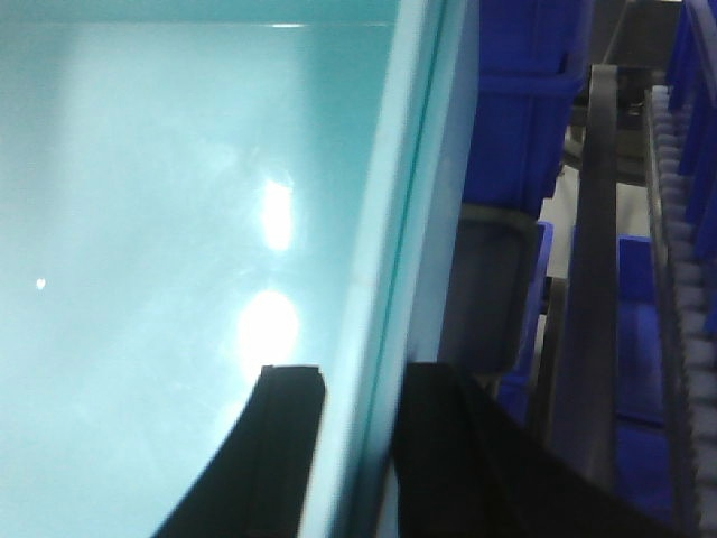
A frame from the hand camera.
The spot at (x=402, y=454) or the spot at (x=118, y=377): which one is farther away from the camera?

the spot at (x=118, y=377)

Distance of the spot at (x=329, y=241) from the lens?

22.4 centimetres

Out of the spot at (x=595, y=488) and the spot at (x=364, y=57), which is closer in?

the spot at (x=595, y=488)

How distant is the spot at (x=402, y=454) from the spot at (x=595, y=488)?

3.2 centimetres

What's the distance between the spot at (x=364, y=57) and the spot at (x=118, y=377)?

16.5 centimetres

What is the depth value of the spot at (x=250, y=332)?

21.7 centimetres

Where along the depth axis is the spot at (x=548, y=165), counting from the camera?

53.1 centimetres

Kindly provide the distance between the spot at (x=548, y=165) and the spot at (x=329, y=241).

37.1 centimetres

